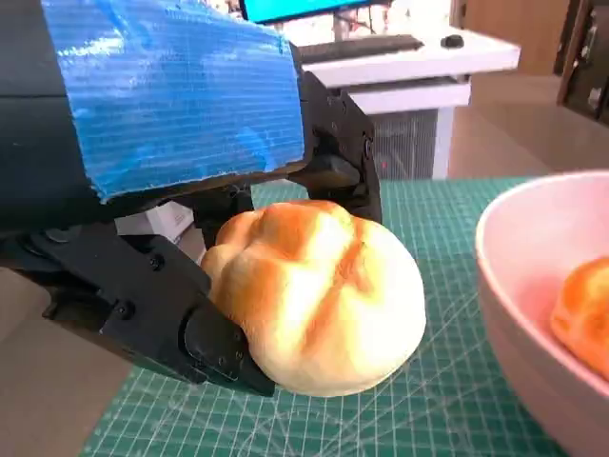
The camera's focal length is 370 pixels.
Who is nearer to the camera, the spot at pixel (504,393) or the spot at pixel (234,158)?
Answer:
the spot at pixel (234,158)
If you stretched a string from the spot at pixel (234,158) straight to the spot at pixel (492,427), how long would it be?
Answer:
205 millimeters
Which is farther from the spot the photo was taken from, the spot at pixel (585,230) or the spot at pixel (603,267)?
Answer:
the spot at pixel (585,230)
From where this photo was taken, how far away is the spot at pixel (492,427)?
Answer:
197 millimeters
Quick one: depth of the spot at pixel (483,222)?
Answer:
187 millimeters
